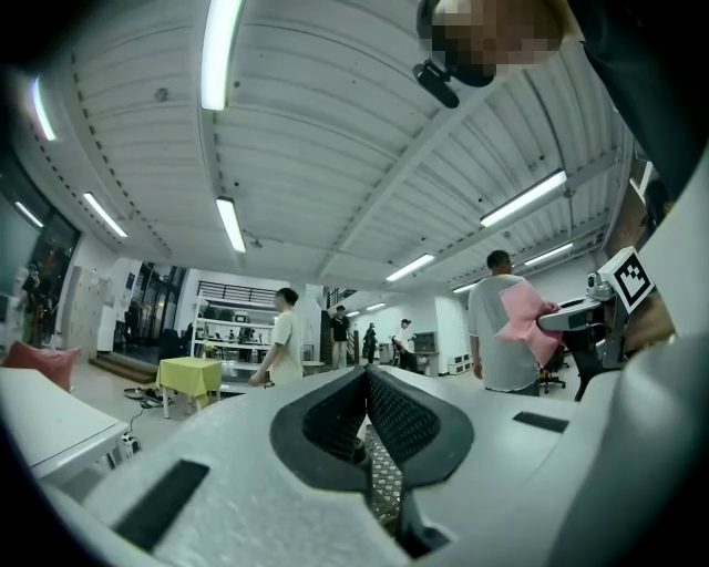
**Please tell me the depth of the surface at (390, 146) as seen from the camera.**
133 cm

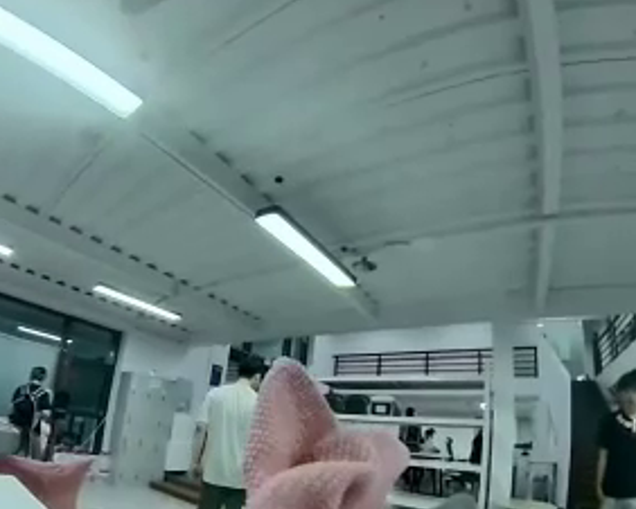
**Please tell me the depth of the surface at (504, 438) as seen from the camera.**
264 cm

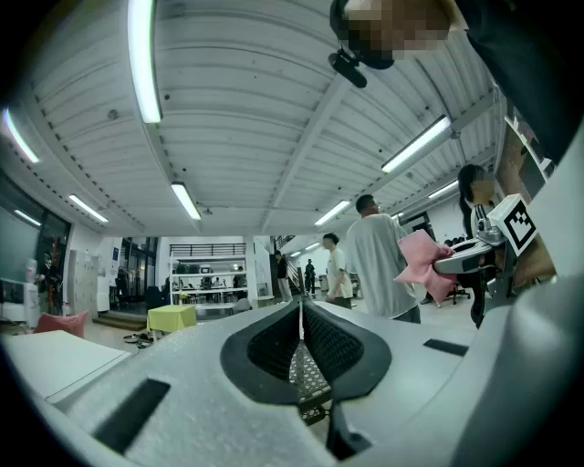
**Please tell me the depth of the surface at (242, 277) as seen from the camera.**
354 cm

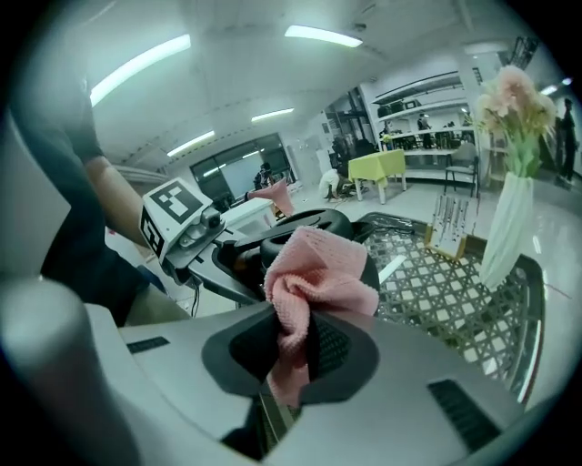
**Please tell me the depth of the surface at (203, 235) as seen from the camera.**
17 cm

